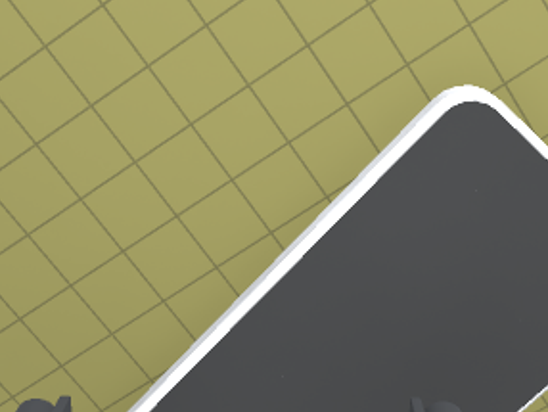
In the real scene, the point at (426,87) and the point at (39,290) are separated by 0.101 m, point to point.
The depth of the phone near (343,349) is 0.178 m.
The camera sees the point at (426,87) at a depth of 0.166 m.
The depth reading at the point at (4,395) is 0.194 m.
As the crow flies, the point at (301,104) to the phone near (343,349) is 0.057 m.
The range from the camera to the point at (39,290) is 0.184 m.
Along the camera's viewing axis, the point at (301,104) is 0.168 m out.
